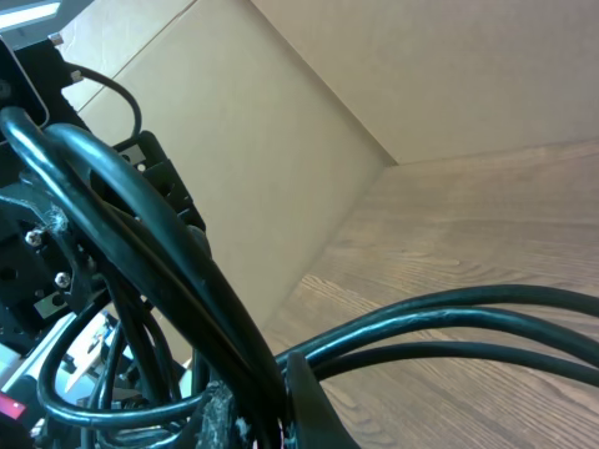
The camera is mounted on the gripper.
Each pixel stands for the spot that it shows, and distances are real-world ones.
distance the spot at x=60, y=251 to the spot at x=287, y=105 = 94.2 cm
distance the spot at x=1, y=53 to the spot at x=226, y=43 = 91.1 cm
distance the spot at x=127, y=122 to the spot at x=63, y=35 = 22.9 cm
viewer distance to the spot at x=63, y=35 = 85.9 cm
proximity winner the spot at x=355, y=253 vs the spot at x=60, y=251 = the spot at x=60, y=251
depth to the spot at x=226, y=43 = 99.0 cm
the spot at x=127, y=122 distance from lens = 90.6 cm
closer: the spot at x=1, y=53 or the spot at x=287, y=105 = the spot at x=1, y=53
